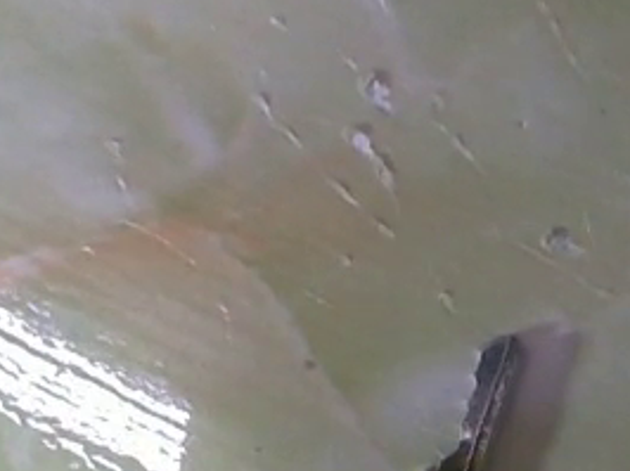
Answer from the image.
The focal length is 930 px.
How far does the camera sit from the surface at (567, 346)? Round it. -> The camera is 10cm from the surface at (567, 346).
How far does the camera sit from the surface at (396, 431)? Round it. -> The camera is 11cm from the surface at (396, 431).
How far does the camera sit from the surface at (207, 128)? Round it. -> The camera is 11cm from the surface at (207, 128).
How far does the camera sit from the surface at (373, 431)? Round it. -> The camera is 11cm from the surface at (373, 431).
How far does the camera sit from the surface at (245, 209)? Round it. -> The camera is 11cm from the surface at (245, 209).
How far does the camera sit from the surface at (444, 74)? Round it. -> The camera is 10cm from the surface at (444, 74).
